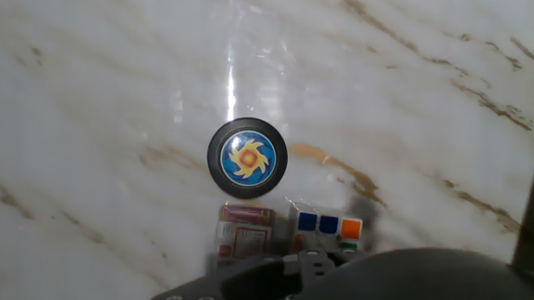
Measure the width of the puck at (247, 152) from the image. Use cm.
7.2

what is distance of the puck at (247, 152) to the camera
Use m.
0.374

